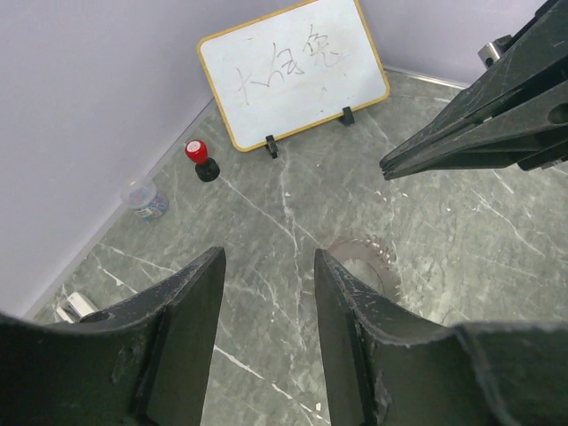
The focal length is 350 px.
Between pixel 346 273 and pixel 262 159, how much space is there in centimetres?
53.6

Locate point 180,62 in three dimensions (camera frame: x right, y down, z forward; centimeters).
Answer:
(-19.2, -28.6, 64.7)

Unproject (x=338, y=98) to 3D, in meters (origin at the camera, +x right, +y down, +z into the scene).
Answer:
(0.099, -0.209, 0.618)

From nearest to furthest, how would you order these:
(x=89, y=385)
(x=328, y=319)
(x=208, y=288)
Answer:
(x=89, y=385), (x=328, y=319), (x=208, y=288)

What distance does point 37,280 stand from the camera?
0.563 m

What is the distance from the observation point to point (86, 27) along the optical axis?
0.484 m

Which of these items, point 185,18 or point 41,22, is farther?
point 185,18

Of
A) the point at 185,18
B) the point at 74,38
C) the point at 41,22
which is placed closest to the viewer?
the point at 41,22

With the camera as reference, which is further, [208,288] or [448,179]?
[448,179]

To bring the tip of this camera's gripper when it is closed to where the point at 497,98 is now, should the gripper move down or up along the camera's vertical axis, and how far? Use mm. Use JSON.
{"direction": "up", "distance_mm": 72}

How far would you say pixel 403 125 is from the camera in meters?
0.616

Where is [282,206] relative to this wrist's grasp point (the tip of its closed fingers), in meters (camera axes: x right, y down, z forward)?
(-0.002, -0.033, 0.425)

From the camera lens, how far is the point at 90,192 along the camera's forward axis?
1.936ft

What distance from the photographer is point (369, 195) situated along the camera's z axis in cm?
55.7

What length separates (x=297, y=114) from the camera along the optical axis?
0.616 meters

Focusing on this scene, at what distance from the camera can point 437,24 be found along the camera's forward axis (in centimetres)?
62.7

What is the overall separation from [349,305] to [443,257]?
0.452 meters

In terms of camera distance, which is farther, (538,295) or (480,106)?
(538,295)

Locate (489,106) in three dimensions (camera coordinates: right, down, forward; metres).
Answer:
(0.095, -0.051, 0.159)

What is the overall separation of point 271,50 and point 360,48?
160mm

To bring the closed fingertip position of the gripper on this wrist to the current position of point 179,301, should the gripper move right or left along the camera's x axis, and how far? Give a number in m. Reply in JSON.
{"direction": "left", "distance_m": 0.028}

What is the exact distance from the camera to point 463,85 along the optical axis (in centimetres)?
64.8

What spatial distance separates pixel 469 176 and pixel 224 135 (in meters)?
0.439

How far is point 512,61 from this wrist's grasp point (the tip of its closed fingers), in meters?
0.131

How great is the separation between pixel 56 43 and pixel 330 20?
0.433 meters

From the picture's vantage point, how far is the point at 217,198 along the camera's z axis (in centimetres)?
60.5

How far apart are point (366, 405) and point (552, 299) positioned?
0.501 meters
